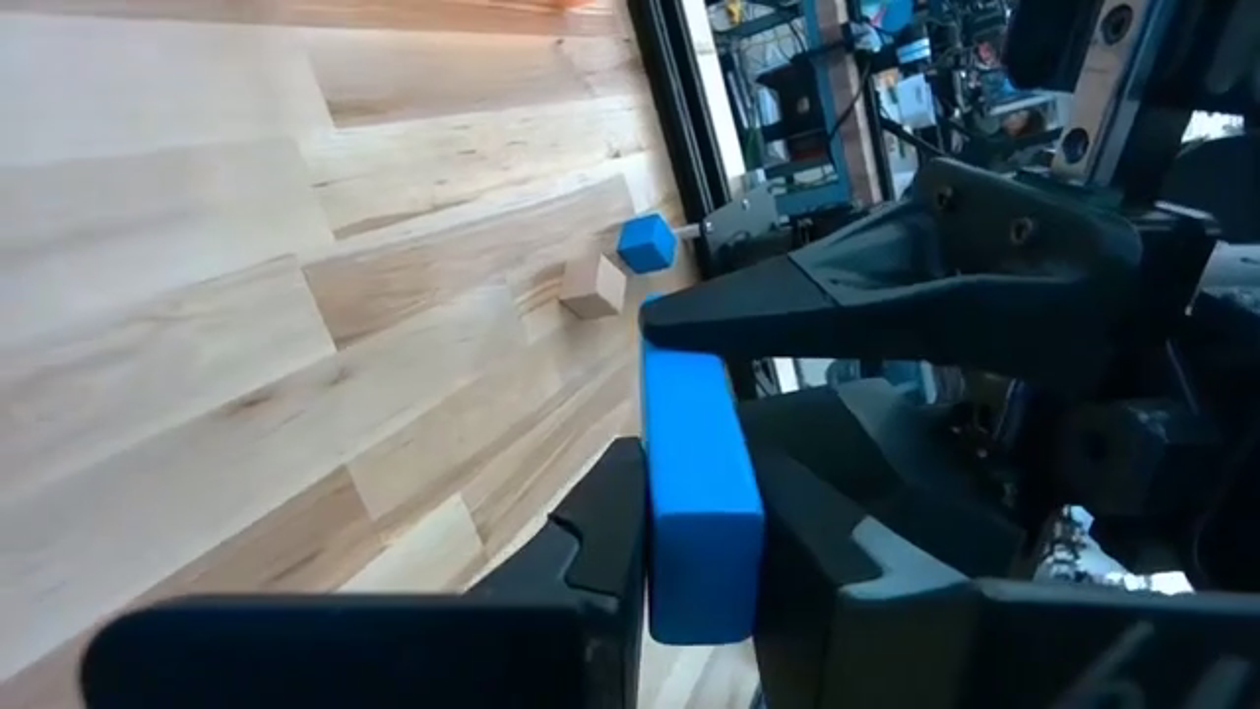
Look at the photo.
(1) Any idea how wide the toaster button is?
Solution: not in view
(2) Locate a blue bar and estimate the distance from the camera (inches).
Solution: column 701, row 491, 3.2 inches
